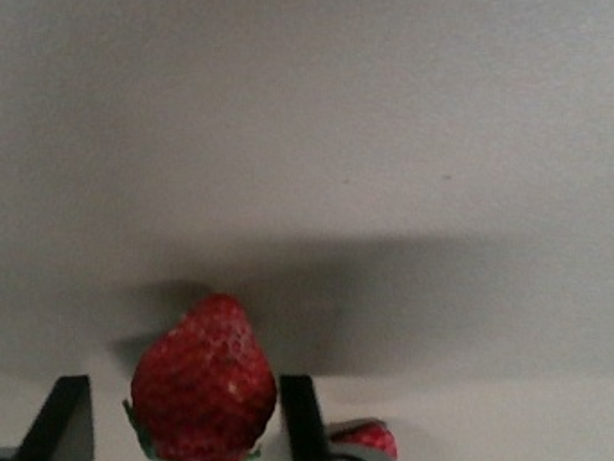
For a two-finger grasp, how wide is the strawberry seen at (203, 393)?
Approximately 33 mm.
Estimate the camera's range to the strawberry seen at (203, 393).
Approximately 139 mm.
